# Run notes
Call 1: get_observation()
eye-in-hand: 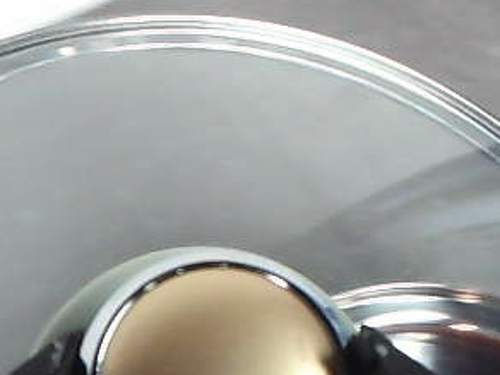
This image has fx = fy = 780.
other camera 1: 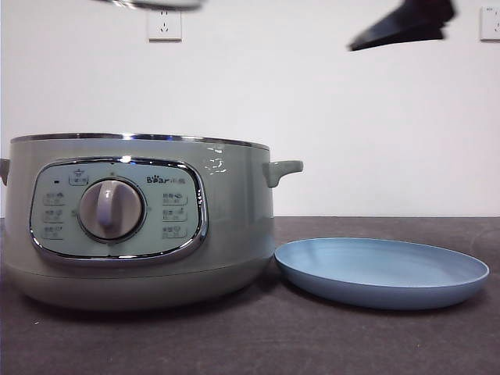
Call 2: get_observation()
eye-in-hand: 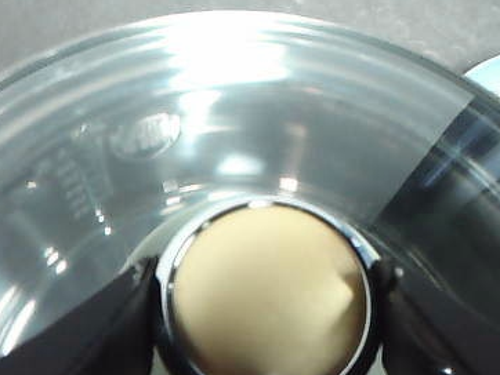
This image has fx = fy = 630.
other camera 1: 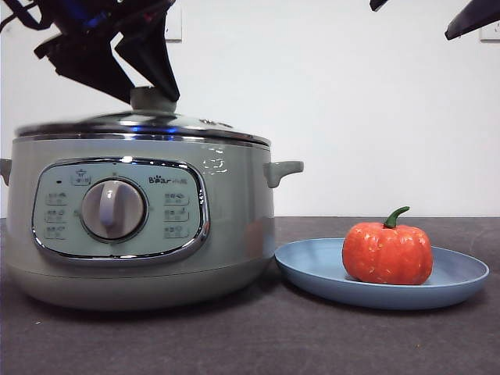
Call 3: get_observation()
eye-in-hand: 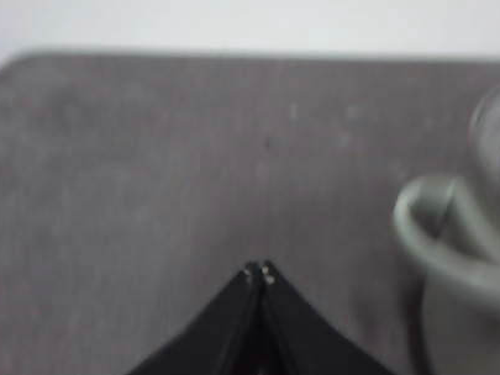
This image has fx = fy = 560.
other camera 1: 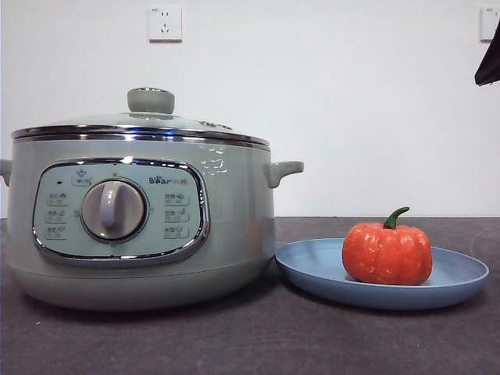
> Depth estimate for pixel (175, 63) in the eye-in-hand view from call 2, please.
21.8 centimetres.
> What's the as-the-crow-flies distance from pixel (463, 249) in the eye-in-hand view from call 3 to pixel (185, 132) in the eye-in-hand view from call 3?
37.0 centimetres.
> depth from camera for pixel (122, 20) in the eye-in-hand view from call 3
75.2 centimetres.
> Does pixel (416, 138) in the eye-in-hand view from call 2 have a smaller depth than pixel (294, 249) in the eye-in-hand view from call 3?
Yes.
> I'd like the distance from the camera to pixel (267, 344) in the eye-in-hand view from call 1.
11.6 centimetres.
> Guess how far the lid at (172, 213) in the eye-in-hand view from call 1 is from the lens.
54.7 centimetres.
